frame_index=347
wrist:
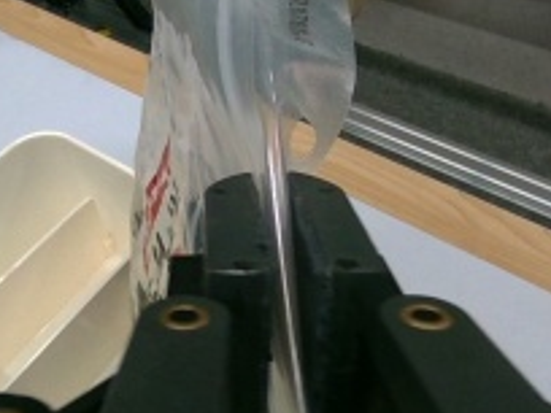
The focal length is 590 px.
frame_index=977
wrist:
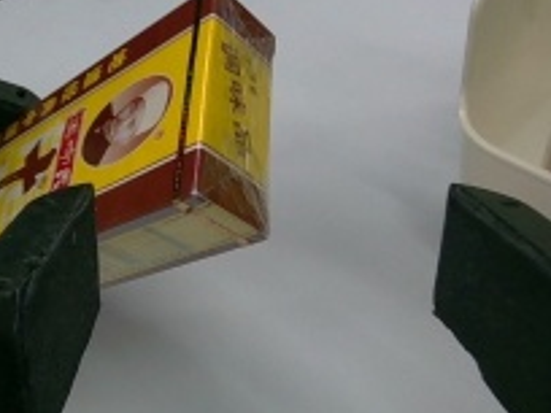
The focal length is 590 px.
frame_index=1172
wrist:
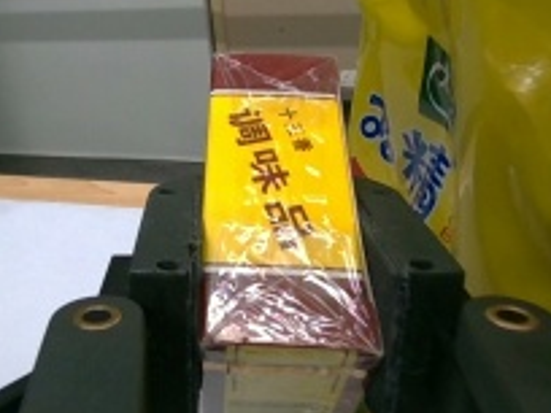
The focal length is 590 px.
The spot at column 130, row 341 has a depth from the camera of 0.2 ft.
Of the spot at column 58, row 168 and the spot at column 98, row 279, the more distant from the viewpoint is the spot at column 58, row 168.
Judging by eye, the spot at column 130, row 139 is 5.0 ft from the camera.
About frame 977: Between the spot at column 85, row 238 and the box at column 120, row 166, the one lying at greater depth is the box at column 120, row 166.
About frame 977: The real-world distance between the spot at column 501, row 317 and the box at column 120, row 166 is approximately 0.3 ft.
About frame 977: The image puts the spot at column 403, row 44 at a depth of 1.1 ft.
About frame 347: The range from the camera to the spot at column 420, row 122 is 4.3 ft.
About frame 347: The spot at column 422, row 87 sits 4.5 ft from the camera.
